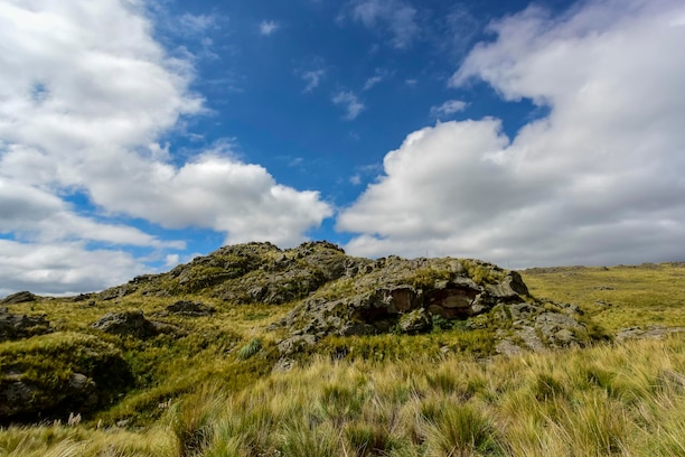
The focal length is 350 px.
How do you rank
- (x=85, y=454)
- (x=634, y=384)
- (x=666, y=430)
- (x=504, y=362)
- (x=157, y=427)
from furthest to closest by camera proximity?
(x=504, y=362), (x=157, y=427), (x=634, y=384), (x=85, y=454), (x=666, y=430)

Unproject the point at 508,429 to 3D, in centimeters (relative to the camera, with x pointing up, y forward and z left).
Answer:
(-231, 398, -190)

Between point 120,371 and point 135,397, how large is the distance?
3.41 meters

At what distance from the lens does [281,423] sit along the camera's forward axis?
4767 millimetres

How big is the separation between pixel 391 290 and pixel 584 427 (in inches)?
674

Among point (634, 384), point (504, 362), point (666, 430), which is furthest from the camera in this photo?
point (504, 362)

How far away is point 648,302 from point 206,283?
80.5 m

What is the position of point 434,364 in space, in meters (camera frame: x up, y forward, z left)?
(-3.49, 8.84, -2.34)

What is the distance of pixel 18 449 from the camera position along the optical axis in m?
4.32

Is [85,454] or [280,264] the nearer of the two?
[85,454]

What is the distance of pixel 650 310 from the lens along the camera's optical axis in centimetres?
4500

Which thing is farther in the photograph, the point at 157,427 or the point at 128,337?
the point at 128,337

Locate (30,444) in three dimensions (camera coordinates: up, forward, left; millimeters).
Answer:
(-3061, 4865, 4408)

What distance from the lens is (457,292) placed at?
20.4 metres

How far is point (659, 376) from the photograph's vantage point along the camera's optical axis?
5374 millimetres

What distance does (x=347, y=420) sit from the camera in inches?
195

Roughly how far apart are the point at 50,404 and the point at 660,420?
56.1 ft

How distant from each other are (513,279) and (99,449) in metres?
23.0

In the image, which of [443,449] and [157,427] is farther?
[157,427]

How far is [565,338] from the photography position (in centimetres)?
1464

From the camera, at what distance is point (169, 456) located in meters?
4.16

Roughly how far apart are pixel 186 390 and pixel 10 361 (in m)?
7.02

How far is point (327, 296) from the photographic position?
2503 cm
